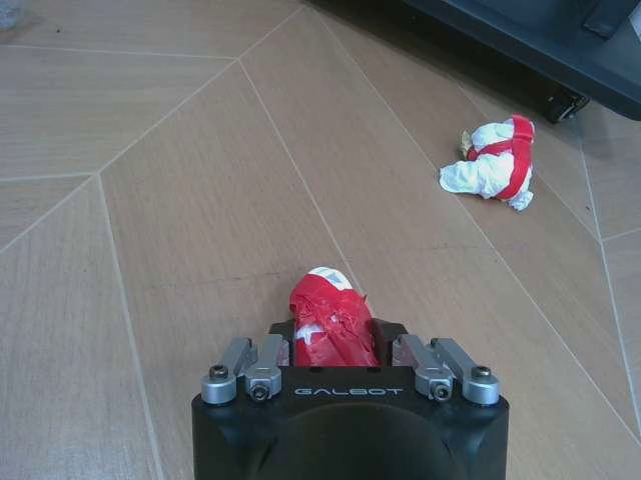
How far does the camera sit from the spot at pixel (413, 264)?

29.8cm.

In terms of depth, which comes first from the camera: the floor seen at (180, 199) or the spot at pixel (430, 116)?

The floor seen at (180, 199).

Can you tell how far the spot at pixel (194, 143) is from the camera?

30.3cm.

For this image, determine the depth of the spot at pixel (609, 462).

24.8cm.

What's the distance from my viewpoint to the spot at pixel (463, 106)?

47.1cm.

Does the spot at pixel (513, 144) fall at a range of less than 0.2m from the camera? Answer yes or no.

No.

